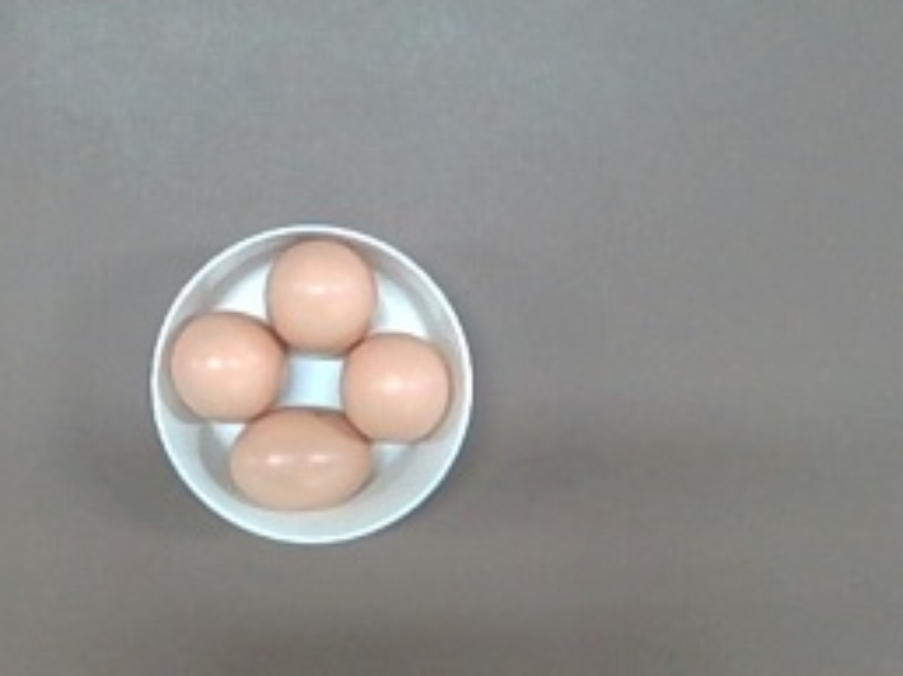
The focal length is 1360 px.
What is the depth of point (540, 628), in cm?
57.0
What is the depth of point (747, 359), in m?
0.542
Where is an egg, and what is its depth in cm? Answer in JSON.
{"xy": [299, 460], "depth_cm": 51.3}
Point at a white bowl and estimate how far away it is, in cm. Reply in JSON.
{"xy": [229, 285], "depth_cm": 52.5}
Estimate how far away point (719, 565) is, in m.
0.561
